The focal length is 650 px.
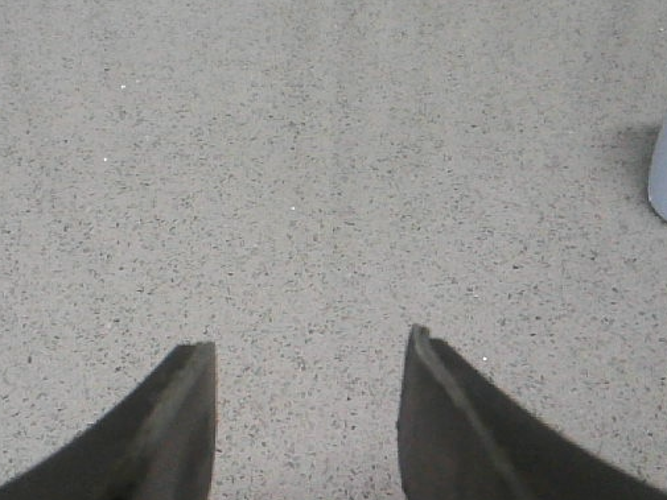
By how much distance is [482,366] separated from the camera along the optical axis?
341 mm

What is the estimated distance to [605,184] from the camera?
0.416m

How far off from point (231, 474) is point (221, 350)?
6.6cm

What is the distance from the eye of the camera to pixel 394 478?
1.011 ft

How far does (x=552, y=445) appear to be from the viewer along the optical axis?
0.081 metres

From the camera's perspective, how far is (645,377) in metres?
0.338

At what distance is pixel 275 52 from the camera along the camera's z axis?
1.639ft

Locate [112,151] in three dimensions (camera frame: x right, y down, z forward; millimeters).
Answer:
(-151, -68, 436)

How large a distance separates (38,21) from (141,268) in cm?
28.1

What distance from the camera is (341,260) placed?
0.381 meters

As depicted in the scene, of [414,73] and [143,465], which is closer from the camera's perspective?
[143,465]

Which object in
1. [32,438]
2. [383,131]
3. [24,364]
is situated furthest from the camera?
[383,131]

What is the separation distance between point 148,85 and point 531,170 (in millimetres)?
280

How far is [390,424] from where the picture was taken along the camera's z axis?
0.323m

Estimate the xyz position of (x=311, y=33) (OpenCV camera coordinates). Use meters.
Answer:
(-0.018, -0.173, 0.514)

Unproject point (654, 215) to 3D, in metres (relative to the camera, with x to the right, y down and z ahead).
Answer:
(0.193, -0.021, 0.401)

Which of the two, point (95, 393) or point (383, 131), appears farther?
point (383, 131)

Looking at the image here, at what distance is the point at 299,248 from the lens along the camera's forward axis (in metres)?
0.387

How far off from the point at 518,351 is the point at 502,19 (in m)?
0.299

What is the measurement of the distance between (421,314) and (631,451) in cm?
11.7

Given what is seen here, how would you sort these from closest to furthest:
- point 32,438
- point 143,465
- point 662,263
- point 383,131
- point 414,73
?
1. point 143,465
2. point 32,438
3. point 662,263
4. point 383,131
5. point 414,73

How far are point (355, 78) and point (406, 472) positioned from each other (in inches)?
15.82

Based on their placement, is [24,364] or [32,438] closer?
[32,438]
